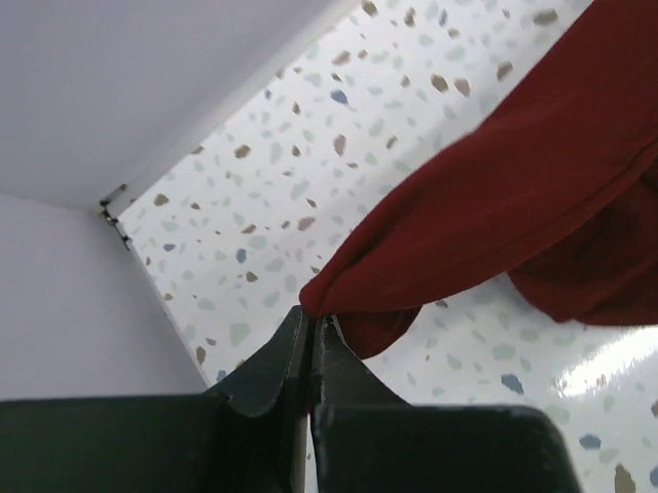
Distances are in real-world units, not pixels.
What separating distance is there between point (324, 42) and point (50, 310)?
0.388m

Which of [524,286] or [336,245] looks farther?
[336,245]

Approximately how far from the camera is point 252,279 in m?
0.431

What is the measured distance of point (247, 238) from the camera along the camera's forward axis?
438mm

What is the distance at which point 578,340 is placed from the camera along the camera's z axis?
34.3cm

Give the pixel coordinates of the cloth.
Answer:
(494, 205)

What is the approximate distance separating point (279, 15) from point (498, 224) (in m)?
0.409

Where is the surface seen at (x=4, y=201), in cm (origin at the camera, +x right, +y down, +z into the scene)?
(-34.2, -5.0, 40.9)

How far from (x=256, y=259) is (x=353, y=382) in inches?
14.32

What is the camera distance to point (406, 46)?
0.414 m

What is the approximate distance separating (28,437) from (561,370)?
0.393 metres

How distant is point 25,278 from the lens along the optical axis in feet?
1.203

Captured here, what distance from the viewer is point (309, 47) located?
0.444 meters

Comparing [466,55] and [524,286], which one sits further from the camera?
[466,55]

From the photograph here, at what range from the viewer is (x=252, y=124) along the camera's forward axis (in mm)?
452

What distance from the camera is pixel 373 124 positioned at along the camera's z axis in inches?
16.30

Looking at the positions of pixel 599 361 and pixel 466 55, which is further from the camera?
pixel 466 55

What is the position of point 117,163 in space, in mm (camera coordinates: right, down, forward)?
(-261, -103, 476)
